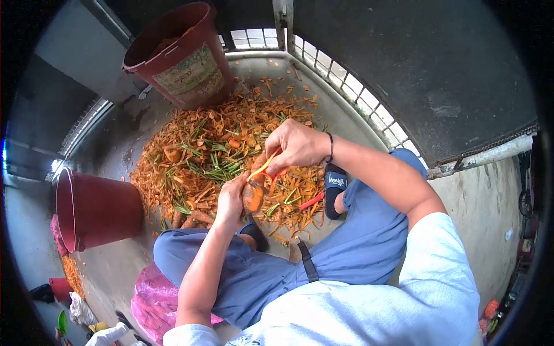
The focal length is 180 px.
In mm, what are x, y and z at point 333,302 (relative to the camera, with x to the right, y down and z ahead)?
(95, 204, 221)

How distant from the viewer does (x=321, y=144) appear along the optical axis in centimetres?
28.4

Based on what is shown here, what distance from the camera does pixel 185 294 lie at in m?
0.27

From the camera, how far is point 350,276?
32.9 centimetres

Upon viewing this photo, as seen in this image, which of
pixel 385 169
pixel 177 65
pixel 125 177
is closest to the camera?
pixel 385 169

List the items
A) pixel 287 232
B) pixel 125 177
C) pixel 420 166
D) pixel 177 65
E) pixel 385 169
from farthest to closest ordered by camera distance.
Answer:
pixel 125 177 > pixel 287 232 > pixel 177 65 > pixel 420 166 > pixel 385 169

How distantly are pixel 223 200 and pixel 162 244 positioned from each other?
0.21 metres

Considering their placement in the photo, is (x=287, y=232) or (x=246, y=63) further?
(x=246, y=63)

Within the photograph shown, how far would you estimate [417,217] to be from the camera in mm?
236

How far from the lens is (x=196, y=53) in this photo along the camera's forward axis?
50.2 centimetres

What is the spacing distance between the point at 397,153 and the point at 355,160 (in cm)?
15.1

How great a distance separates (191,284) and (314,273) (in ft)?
0.89

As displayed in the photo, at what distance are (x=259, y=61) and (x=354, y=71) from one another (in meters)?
0.60

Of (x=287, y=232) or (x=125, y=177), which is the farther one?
(x=125, y=177)

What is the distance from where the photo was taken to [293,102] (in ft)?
2.88

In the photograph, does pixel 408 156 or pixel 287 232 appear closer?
pixel 408 156

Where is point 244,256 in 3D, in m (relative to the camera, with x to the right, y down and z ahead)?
(-0.082, 0.222, 0.446)

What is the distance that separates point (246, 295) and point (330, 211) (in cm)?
51.9

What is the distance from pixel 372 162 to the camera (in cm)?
27.3

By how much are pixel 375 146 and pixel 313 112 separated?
1.198 ft

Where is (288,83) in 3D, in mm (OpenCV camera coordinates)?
(78, -521, 899)

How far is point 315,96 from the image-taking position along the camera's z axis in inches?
34.33

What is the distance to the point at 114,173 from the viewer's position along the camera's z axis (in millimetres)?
910
